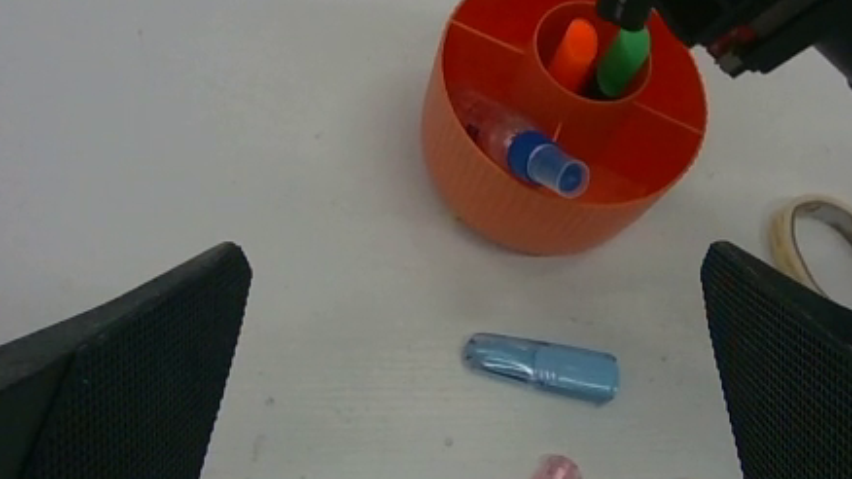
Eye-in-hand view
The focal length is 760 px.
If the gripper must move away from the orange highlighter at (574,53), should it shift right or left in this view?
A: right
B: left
B: left
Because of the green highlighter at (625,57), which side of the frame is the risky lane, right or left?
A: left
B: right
B: right
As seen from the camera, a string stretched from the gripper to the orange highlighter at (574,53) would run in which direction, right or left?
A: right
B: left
A: right
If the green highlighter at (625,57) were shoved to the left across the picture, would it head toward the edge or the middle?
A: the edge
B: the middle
B: the middle
